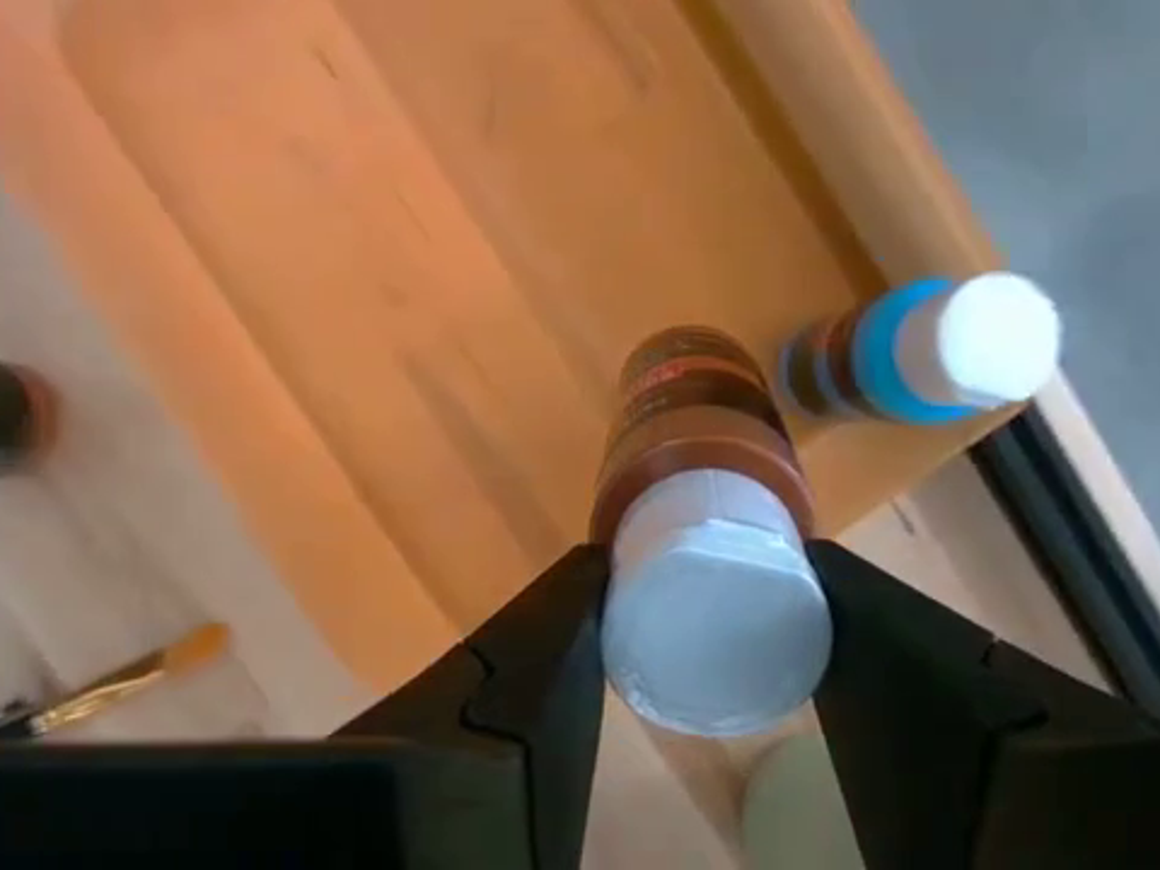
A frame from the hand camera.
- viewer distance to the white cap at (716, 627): 8.6 centimeters
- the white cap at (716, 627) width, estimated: 2.4 centimeters
